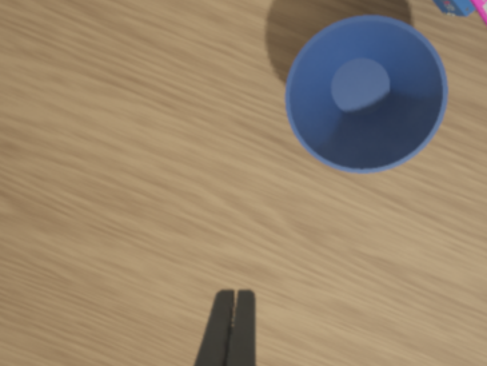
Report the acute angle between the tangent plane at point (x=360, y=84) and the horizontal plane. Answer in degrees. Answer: 0
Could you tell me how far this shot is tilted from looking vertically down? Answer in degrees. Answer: 25
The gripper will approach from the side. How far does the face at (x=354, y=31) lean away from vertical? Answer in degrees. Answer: 28
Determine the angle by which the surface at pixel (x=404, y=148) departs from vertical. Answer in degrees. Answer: 25
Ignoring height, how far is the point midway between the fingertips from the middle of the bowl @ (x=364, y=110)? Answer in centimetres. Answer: 4
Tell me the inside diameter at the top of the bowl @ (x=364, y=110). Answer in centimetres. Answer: 10
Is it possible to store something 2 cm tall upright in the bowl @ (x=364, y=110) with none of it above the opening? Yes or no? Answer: yes
